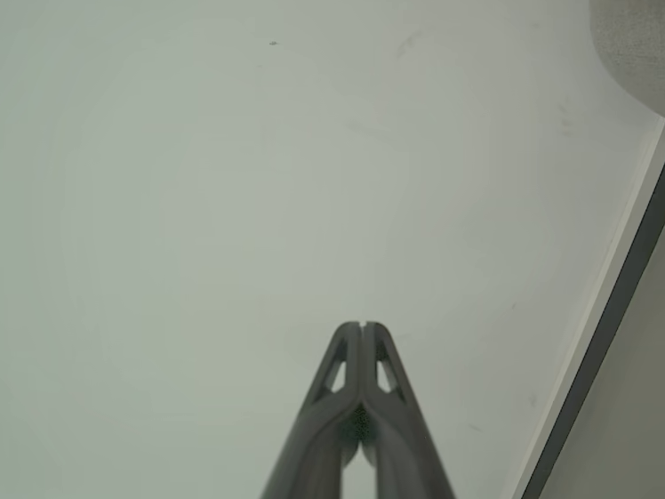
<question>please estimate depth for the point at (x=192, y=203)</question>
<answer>Somewhere near 0.635m.</answer>
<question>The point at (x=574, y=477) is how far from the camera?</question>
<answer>Roughly 0.747m from the viewpoint.</answer>
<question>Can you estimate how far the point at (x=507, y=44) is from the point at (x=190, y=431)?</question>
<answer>roughly 0.806m</answer>
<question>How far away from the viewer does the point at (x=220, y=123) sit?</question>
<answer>It's about 0.593m away.</answer>
